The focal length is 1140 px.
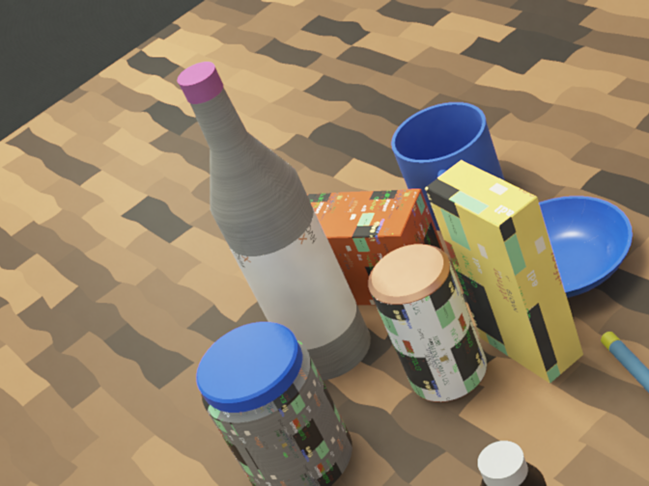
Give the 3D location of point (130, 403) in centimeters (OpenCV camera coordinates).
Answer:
(-18.0, 14.9, 106.1)

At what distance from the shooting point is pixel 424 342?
87.9 cm

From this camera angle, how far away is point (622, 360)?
2.894 feet

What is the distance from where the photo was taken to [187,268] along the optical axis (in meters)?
1.193

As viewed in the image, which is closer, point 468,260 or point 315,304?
point 468,260

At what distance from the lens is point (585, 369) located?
2.955 ft

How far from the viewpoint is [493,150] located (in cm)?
107.3

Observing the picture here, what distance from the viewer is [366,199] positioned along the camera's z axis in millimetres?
1027

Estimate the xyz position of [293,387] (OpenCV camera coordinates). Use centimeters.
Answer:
(-2.3, 10.7, 84.0)

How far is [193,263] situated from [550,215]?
0.385 metres

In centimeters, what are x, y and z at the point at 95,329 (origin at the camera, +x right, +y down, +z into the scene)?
(-23.4, 8.8, 116.8)

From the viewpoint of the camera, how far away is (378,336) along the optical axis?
1.014 metres

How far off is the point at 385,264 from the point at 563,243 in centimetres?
21.0

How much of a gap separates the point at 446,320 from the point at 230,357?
16.8 cm

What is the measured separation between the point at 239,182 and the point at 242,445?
0.655 feet

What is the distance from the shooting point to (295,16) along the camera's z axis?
1.553 metres

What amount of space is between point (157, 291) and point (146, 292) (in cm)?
1.4

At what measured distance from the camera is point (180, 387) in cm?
105.4

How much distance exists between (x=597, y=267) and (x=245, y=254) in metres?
0.307
